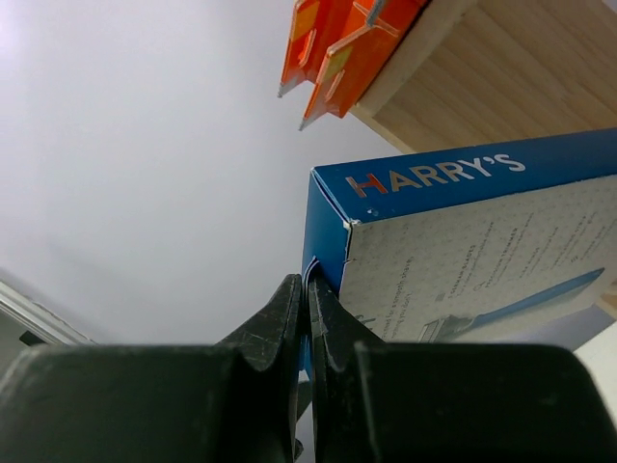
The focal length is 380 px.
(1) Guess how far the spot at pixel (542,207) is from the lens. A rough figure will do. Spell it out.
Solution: Fourteen centimetres
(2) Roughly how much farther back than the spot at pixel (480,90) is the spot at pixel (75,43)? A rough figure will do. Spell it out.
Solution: Twenty-three centimetres
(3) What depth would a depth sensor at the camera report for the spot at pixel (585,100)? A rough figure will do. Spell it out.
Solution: Twenty-nine centimetres
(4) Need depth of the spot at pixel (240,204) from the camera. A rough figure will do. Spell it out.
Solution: Fifty-five centimetres
